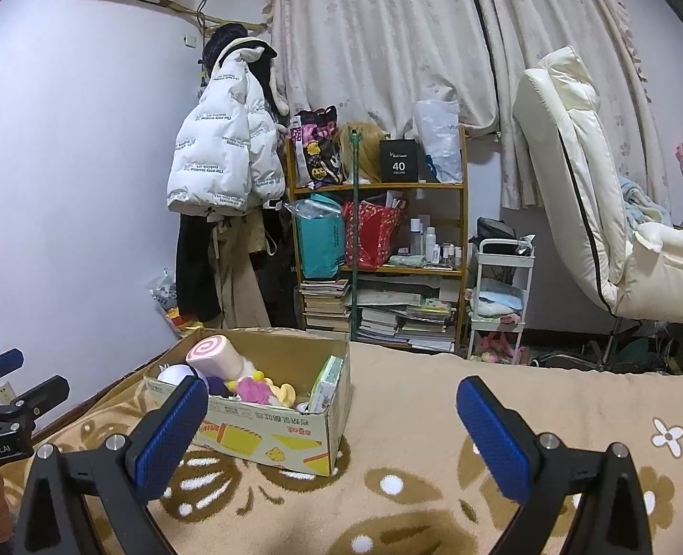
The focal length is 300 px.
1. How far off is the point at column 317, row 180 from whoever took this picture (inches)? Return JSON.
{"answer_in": 45.0}
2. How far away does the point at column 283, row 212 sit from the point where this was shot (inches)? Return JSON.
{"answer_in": 53.7}
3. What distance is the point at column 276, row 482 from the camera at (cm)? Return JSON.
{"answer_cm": 28.3}
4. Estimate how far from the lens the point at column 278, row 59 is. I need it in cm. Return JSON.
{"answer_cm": 114.7}
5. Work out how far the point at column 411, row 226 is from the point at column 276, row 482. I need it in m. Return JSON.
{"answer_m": 1.036}
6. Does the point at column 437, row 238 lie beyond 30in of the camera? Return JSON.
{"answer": true}
